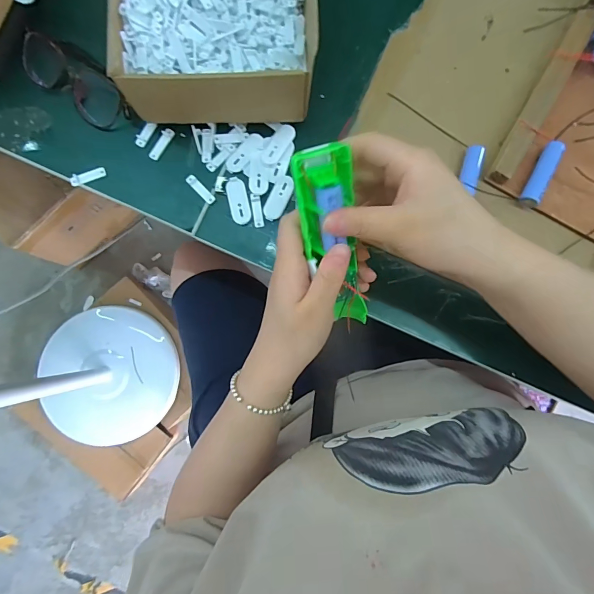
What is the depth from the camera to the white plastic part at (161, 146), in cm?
39.3
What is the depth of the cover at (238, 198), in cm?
38.9
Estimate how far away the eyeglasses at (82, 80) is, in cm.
38.7
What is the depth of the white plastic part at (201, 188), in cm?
38.8
